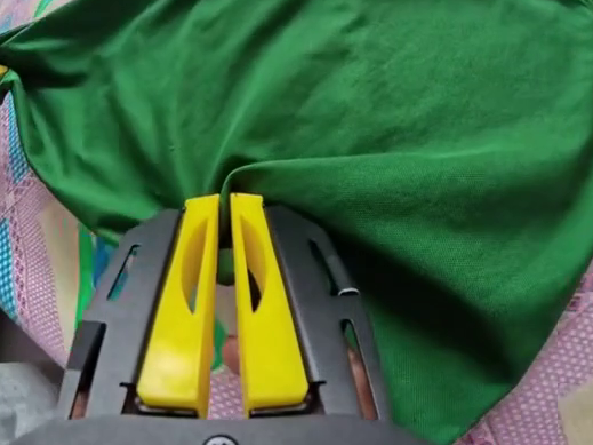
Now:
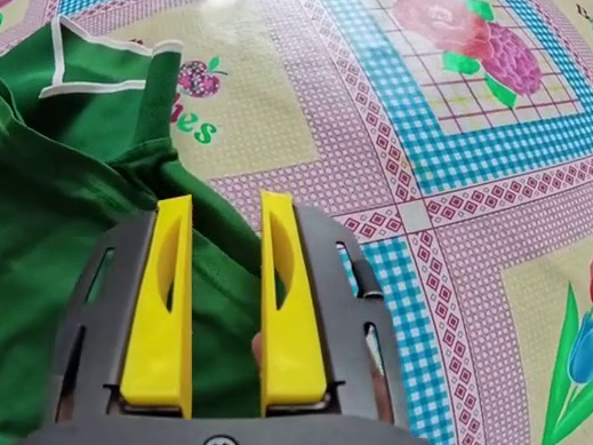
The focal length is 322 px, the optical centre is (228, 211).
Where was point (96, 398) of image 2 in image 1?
on the gripper
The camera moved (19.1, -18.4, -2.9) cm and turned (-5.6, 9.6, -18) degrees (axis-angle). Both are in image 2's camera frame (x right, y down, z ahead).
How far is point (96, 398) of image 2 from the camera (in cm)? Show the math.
In image 1: it moves with the camera, so can't triangulate
Depth ~ 6.0 cm
